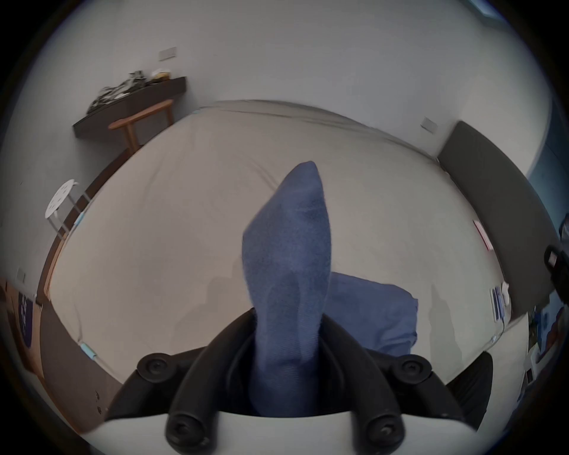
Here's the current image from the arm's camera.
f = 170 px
Give the depth of the surface at 185,150 relative to the camera.
Options: 4.5 in | 19.4 in | 2.2 in | 9.3 in
Answer:
19.4 in
Give me the depth of the surface at 396,325.
Options: 8.2 in | 2.3 in | 4.4 in | 1.2 in
Answer:
8.2 in
Estimate the distance from the camera to the surface at 213,174.
Options: 9.0 in | 16.8 in
Answer:
16.8 in
Does the surface at 343,122 appear deeper in the image than the surface at 176,270?
Options: No | Yes
Answer:
Yes
